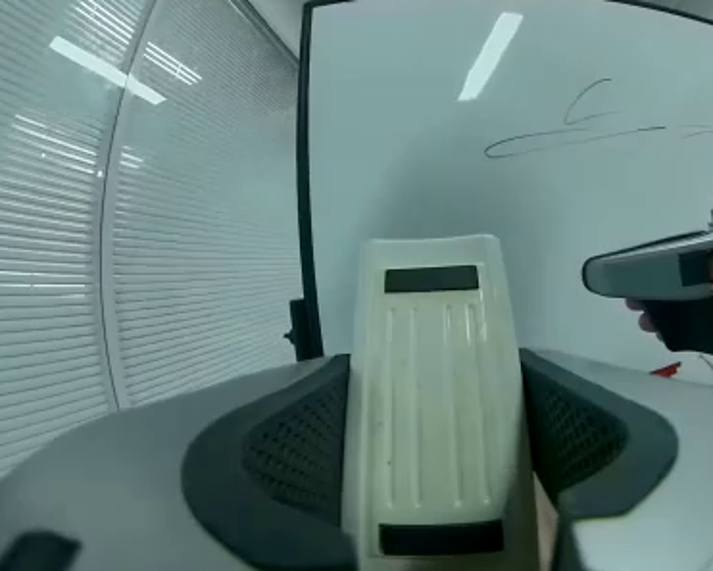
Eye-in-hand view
Q1. How far is pixel <554, 66> to pixel <558, 41>? Answer in cm.
A1. 7.2

Q2. depth check: pixel <350, 62> beyond pixel <287, 97>?
A2. no

Q3. camera to pixel <558, 41> distance pls
Answer in cm.
A3. 33.5

